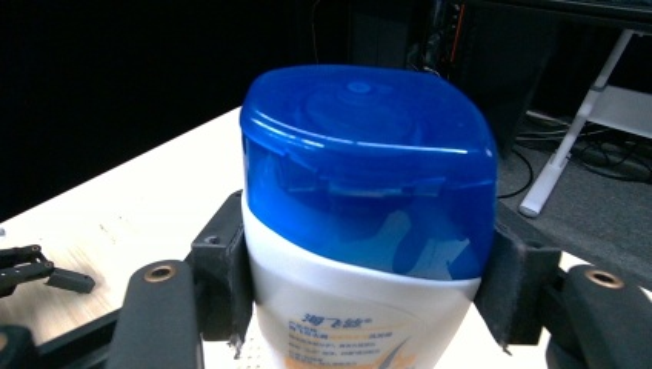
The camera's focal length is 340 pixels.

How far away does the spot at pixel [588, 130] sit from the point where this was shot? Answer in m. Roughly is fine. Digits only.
1.6
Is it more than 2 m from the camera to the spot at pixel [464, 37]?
No
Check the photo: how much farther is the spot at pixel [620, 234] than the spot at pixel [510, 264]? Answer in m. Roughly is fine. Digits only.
1.2
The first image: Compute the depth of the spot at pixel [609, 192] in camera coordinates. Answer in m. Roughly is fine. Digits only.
1.4
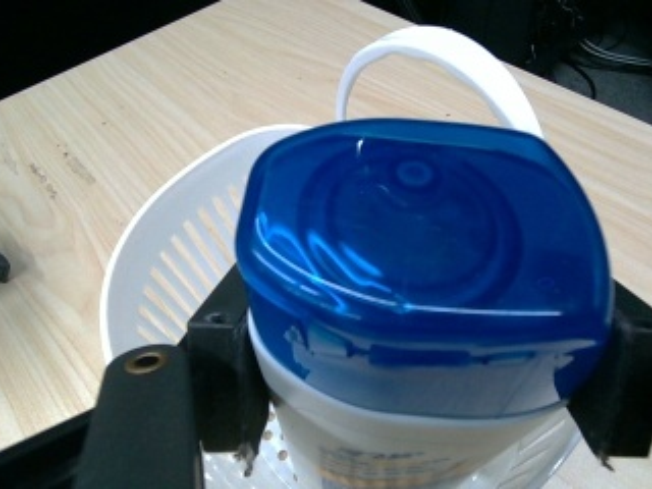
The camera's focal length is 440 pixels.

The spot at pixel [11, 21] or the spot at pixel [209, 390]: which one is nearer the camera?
spot at pixel [209, 390]
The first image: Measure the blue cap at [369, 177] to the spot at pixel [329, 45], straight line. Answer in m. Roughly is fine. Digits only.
1.5
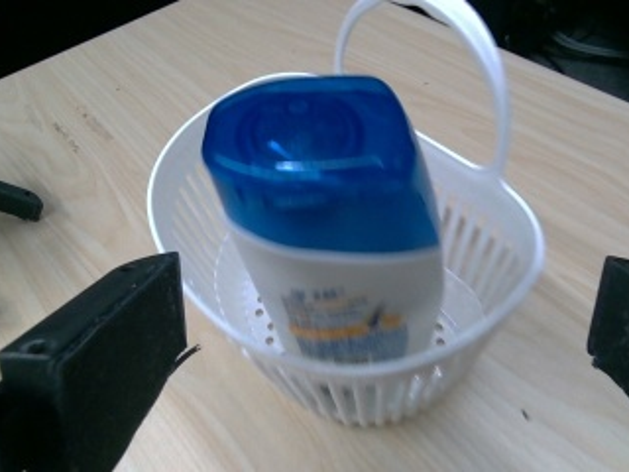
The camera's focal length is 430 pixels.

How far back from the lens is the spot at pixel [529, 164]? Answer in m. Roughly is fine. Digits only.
0.3
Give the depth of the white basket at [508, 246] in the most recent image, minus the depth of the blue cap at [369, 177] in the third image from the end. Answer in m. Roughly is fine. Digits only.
0.1
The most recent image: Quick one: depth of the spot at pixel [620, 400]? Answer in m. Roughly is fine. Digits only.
0.2
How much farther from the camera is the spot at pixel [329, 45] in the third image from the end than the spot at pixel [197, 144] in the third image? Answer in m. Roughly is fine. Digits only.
1.2
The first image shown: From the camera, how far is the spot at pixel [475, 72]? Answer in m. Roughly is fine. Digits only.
1.5
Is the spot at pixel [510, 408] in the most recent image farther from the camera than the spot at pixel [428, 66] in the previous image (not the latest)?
No
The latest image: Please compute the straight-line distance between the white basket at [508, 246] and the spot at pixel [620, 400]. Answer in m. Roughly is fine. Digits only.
0.1
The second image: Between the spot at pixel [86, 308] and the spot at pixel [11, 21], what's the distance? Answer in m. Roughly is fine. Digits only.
0.6
